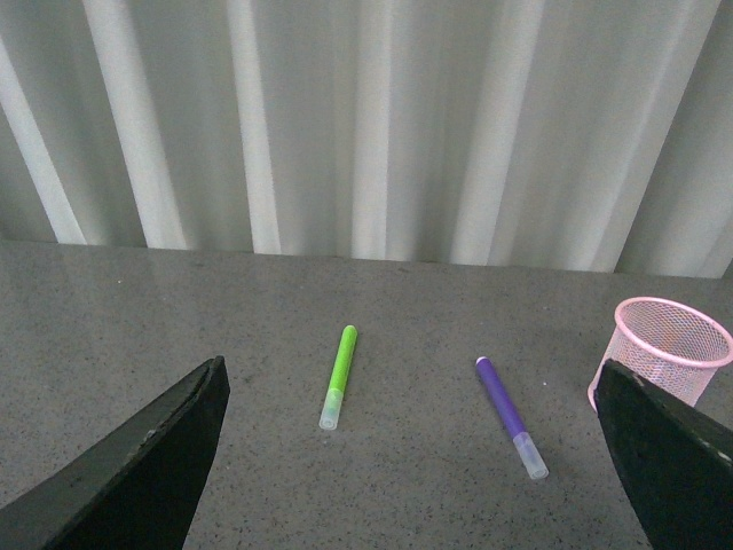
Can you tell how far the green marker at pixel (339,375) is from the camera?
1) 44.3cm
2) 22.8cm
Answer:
1
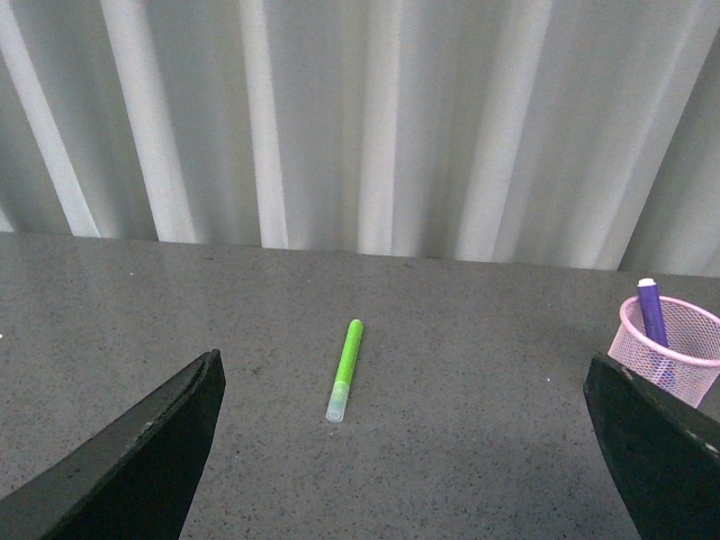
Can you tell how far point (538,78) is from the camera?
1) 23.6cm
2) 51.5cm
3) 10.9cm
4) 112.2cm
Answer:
2
